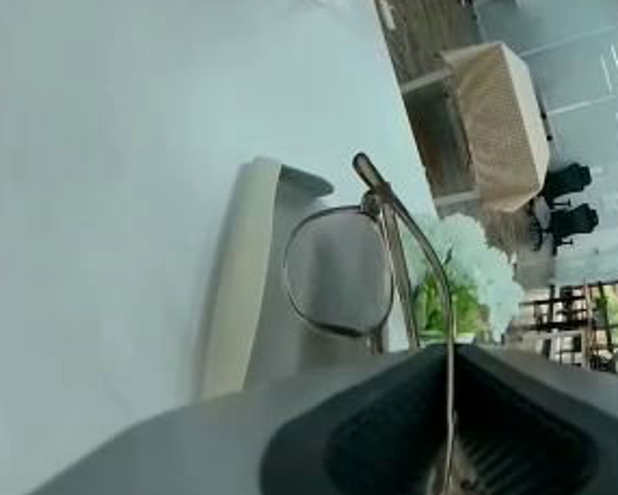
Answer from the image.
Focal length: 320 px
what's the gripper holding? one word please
glasses
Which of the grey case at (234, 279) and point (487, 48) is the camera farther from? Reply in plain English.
That would be point (487, 48).
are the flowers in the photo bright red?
no, they're whitish
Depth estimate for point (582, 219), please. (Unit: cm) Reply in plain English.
351.6 centimeters.
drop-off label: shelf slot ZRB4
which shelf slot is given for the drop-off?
the drop-off is shelf slot ZRB4.
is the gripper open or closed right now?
closed on something thin
